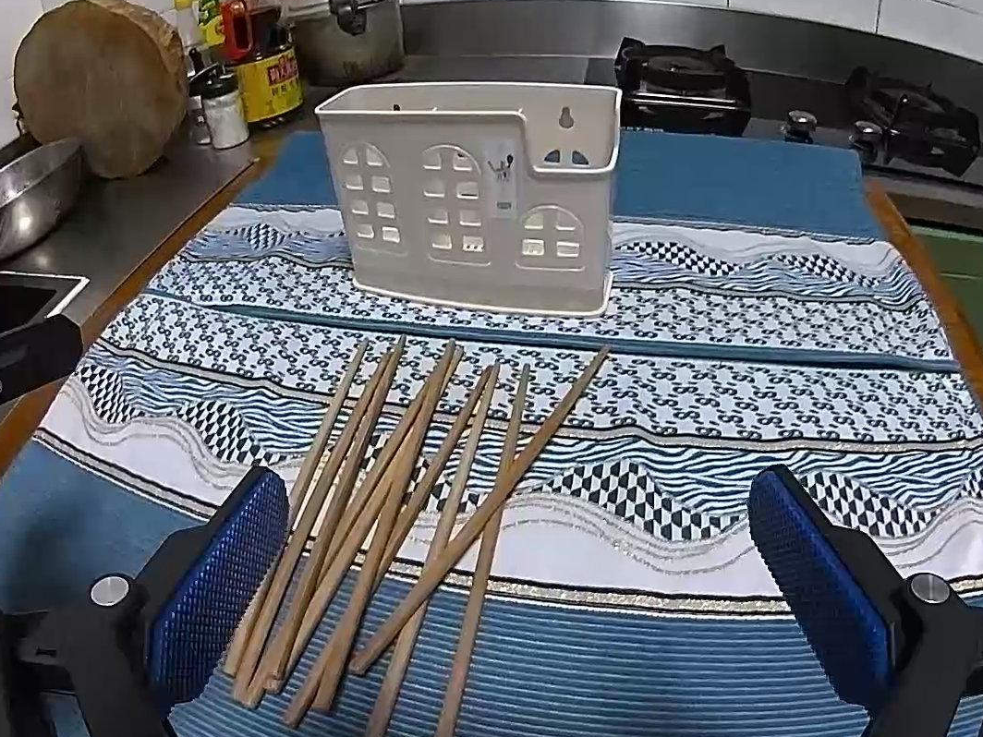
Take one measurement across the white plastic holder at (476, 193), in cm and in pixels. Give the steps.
Real span ~ 15.6 cm
Opposite edges: (461, 305), (469, 83)
Apparent span = sqrt((469 - 461)**2 + (305 - 83)**2) = 222 px
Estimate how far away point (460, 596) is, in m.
0.24
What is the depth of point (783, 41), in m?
0.93
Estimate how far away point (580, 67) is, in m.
0.98
